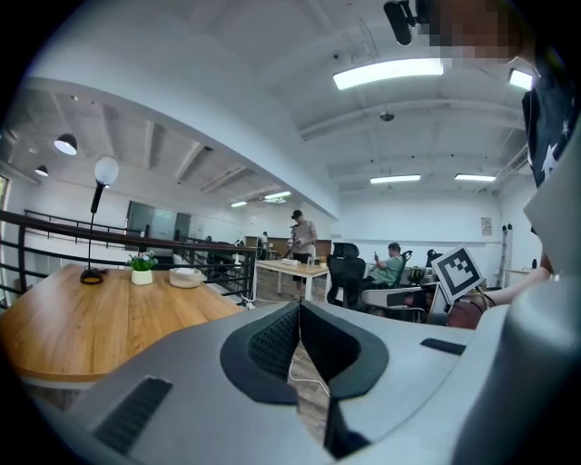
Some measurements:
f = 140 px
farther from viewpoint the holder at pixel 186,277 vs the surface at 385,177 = the surface at 385,177
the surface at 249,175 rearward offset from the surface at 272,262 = 8 feet
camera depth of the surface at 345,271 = 5 feet
